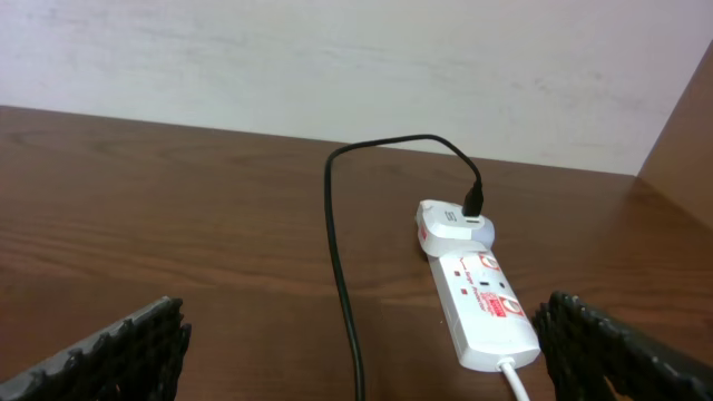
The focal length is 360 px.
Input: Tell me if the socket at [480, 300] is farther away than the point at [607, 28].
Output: no
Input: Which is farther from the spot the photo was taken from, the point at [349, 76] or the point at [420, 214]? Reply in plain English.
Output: The point at [349, 76] is deeper.
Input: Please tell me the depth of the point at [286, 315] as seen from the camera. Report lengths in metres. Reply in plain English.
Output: About 0.294 m from the camera.
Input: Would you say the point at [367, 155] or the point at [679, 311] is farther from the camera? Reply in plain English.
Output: The point at [367, 155] is the more distant one.
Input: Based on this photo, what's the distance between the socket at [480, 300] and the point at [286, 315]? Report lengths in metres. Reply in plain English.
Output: Looks like 0.160 m.
